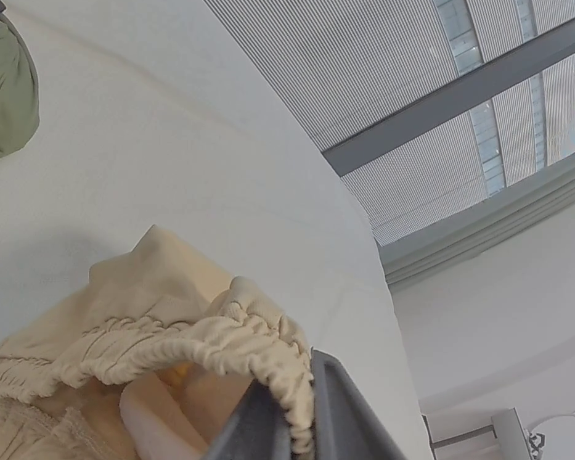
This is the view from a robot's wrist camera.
How far does the camera sit from the point at [64, 214]? Tell me briefly.

Looks like 25.9 cm.

How far does the camera sit from the point at [354, 342]? Tell me briefly.

Looks like 76.1 cm.

How far does the camera sit from the point at [323, 178]? Tell me briefly.

Looks like 119.2 cm.

